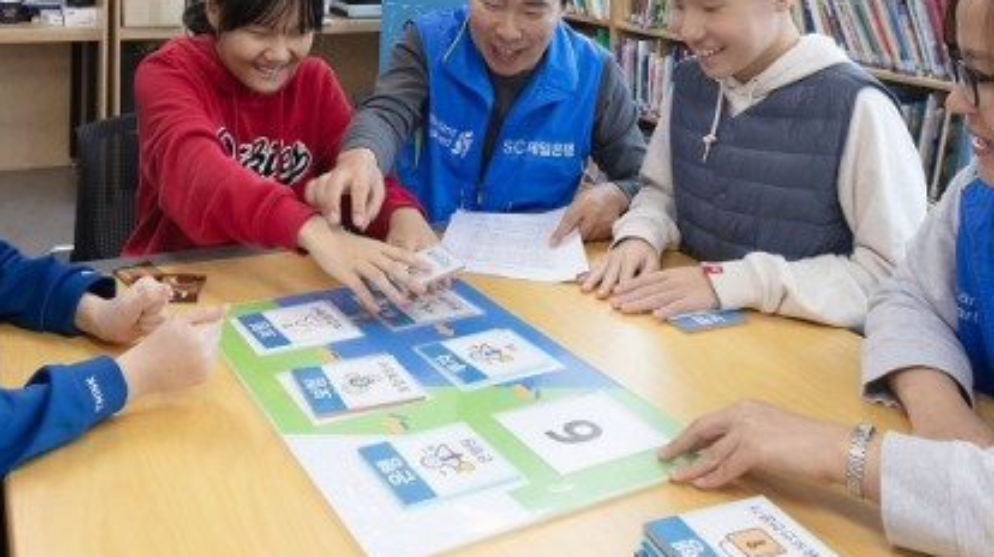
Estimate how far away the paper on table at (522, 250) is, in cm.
186.9
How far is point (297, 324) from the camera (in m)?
1.486
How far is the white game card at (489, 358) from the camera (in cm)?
138.6
